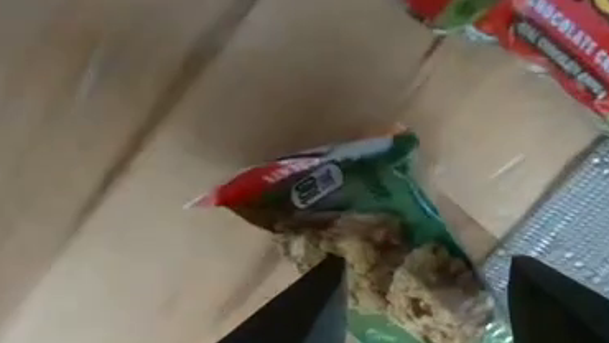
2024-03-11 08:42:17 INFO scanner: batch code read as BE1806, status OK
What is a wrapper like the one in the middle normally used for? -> Packaging food and keeping it fresh
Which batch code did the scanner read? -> BE1806
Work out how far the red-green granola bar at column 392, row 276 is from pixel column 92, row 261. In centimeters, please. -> 6.6
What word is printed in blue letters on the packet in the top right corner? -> The letters are white, not blue; one word reads "CHOCOLATE".
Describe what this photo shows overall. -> A blurry close-up shows a red and green packet with crumbly, light brown, oat-like chunks on a pale wooden-looking surface. Part of another red and green packet is at the top right, with a silvery textured item below it. Dark gripper fingers reach in from the bottom edge.
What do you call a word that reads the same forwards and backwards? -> A word that reads the same in both directions is called a palindrome.
